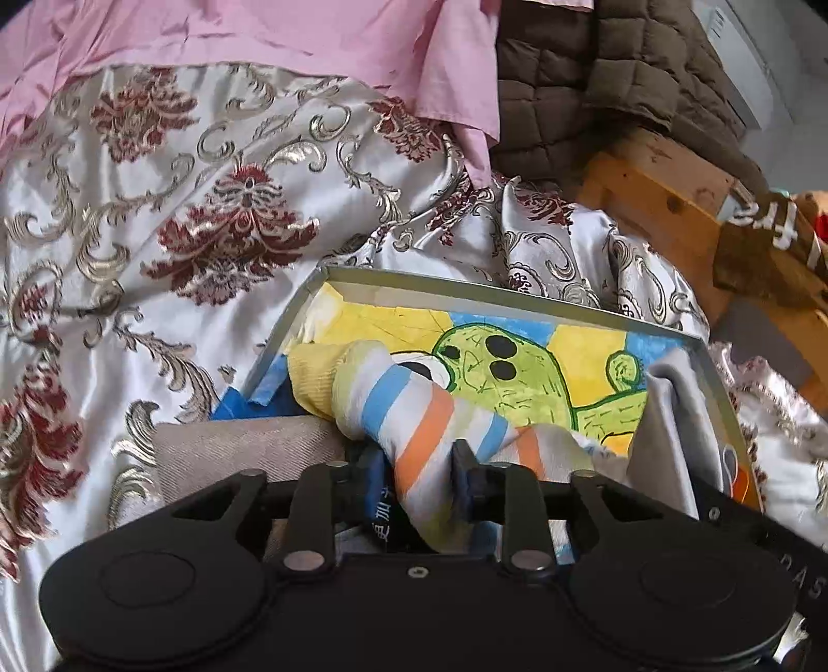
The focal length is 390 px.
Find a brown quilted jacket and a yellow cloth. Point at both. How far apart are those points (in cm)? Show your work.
Brown quilted jacket: at (611, 77), depth ≈ 38.4 cm
Yellow cloth: at (312, 373), depth ≈ 18.6 cm
Gap in the image plane ≈ 51.3 cm
Depth gap = 38.4 - 18.6 = 19.8 cm
Straight-line distance = √(gap in the image plane² + depth gap²) = √(51.3² + 19.8²) = 55.0 cm
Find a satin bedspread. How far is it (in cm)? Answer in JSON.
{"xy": [155, 216], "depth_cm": 27.8}
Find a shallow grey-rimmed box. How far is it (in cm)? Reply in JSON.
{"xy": [467, 291], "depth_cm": 30.4}
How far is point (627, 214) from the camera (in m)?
0.481
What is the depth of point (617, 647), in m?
0.036
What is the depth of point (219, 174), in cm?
30.7
